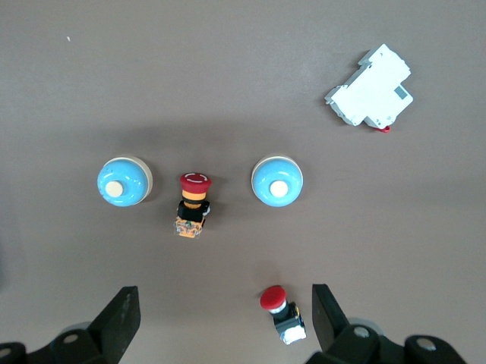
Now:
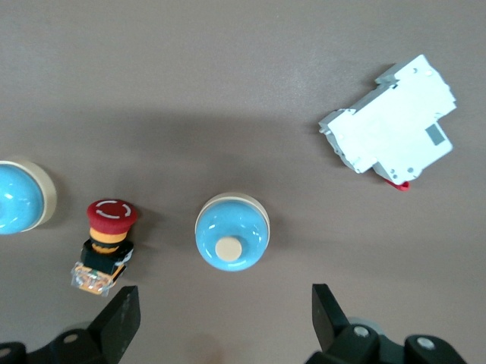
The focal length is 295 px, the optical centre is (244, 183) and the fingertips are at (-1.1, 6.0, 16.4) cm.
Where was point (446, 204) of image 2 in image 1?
[418, 138]
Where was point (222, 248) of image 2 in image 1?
[274, 188]
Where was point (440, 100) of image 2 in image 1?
[400, 70]
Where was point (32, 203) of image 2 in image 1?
[141, 182]
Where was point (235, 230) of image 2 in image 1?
[280, 177]
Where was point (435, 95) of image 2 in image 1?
[396, 67]
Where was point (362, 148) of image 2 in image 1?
[355, 108]
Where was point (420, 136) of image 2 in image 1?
[391, 95]
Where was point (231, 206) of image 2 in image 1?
[274, 163]
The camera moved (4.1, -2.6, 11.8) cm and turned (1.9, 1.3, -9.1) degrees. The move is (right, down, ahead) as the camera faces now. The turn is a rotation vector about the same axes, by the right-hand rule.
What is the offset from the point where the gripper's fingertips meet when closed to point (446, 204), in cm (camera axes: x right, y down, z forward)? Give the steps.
Match in image 1: (418, 138)
Lens distortion: small
Without the rotation = (418, 138) rotated by (-1.9, -1.3, 9.1) degrees = (413, 175)
Parallax in x = 413 − 446 = -33 px
Pixels from centre = 413 − 244 = 169 px
Depth = (focal length × move right − pixels from centre × move ahead) ÷ parallax = (295 × 4.1 − 169 × 11.8) ÷ (-33) = (1209.5 − 1994.2) ÷ (-33) = -784.7 ÷ (-33) = 23.8 cm
Right of the camera ≈ 16.5 cm
Down from the camera ≈ 1.7 cm
Offset = (right, down, depth) − fingertips = (16.5, 1.7, 23.8) − (-1.1, 6.0, 16.4) = (17.6, -4.3, 7.4) cm
Between the fingers? no
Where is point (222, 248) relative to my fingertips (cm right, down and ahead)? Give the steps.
Match in image 1: (274, 188)
Lens distortion: small
Without the rotation = (274, 188) rotated by (-1.9, -1.3, 9.1) degrees = (265, 202)
Parallax in y = 202 − 248 = -46 px
Pixels from centre = 202 − 183 = 19 px
Depth = (focal length × move down − pixels from centre × move ahead) ÷ parallax = (295 × (-2.6) − 19 × 11.8) ÷ (-46) = (-767 − 224.2) ÷ (-46) = -991.2 ÷ (-46) = 21.5 cm
Right of the camera = (x − centre x) × depth ÷ focal length = (222 − 244) × 21.5 ÷ 295 = -1.6 cm
Down from the camera = (y − centre y) × depth ÷ focal length = (248 − 183) × 21.5 ÷ 295 = 4.7 cm
Offset = (right, down, depth) − fingertips = (-1.6, 4.7, 21.5) − (-1.1, 6.0, 16.4) = (-0.5, -1.3, 5.1) cm
Between the fingers? no
